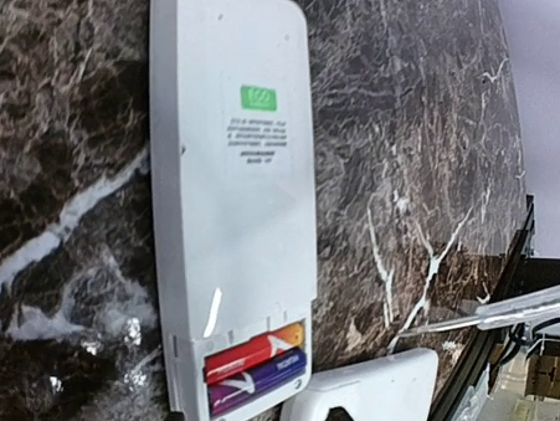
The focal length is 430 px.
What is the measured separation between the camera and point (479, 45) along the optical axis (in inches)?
15.40

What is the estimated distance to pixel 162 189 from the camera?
107 mm

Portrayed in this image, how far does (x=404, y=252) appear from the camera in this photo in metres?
0.23

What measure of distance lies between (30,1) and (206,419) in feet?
0.40

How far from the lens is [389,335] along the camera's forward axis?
22.4cm

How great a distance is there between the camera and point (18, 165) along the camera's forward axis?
8.5 cm

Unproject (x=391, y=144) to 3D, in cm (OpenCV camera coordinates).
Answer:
(6.0, -3.5, 22.2)

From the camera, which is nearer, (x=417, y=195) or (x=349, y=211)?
(x=349, y=211)

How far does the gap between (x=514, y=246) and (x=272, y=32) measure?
0.51 meters

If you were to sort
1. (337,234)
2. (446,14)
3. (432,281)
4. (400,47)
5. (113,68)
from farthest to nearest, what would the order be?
(446,14), (432,281), (400,47), (337,234), (113,68)

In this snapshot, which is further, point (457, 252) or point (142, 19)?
point (457, 252)

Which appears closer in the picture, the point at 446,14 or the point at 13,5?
the point at 13,5

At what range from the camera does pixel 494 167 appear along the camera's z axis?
0.41 meters

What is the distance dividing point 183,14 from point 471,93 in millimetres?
323

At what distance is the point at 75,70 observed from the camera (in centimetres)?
9.5

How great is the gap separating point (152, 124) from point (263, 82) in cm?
3.5

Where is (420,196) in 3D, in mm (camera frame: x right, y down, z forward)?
(86, -8, 250)

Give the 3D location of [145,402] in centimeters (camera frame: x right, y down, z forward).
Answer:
(-3.8, 5.7, 11.2)

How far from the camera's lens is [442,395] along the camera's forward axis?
1.016ft

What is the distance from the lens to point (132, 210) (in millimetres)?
109

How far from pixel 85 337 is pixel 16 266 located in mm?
26

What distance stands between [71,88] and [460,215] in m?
0.29

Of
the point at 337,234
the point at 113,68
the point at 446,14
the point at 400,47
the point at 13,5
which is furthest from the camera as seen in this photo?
the point at 446,14
